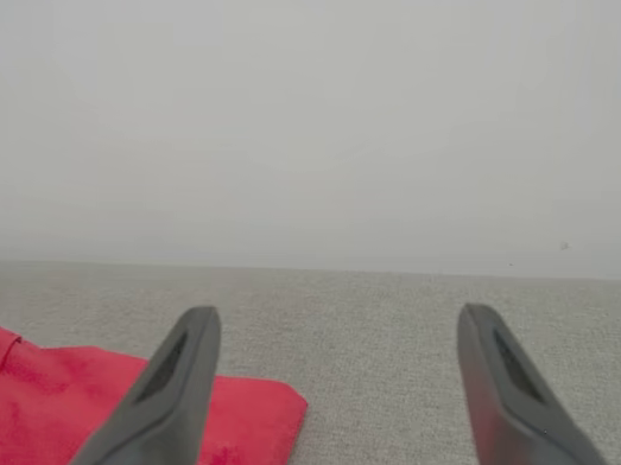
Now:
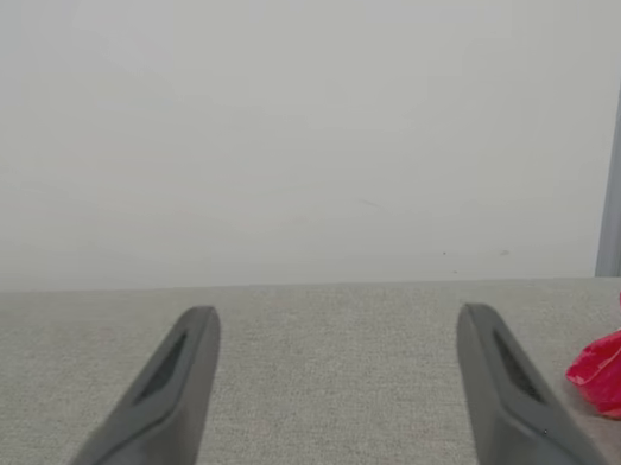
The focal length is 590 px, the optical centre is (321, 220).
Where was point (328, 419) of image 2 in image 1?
[351, 420]
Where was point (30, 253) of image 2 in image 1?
[92, 221]
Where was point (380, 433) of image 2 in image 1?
[403, 440]
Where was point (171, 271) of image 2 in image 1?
[224, 245]
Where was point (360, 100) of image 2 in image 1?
[418, 81]
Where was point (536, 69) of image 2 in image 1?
[611, 52]
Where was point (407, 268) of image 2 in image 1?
[461, 256]
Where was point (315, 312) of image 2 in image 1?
[353, 304]
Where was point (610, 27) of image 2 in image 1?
out of view
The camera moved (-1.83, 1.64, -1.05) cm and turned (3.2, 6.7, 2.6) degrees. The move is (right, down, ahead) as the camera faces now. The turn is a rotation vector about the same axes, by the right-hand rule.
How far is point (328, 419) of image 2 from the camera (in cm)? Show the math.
Match in image 1: (351, 420)
Lens distortion: small
With the camera's turn undone = (351, 420) rotated by (-3.2, -6.7, -2.6) degrees = (292, 457)
Shift in y = 457 - 419 = 38 px
Pixels from centre = 457 - 220 = 237 px
Depth = (focal length * move down - pixels from centre * move ahead) / shift = (590 * 1.64 - 237 * (-1.05)) / 38 = (967.6 - (-248.85)) / 38 = 1216.45 / 38 = 32.0 cm
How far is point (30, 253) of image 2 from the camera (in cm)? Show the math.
Match in image 1: (92, 221)
Lens distortion: small
With the camera's turn undone = (92, 221) rotated by (-3.2, -6.7, -2.6) degrees = (9, 268)
Shift in x = 9 - 30 = -21 px
Pixels from centre = 9 - 321 = -312 px
Depth = (focal length * move right - pixels from centre * move ahead) / shift = (590 * (-1.83) - (-312) * (-1.05)) / (-21) = (-1079.7 - 327.6) / (-21) = -1407.3 / (-21) = 67.0 cm
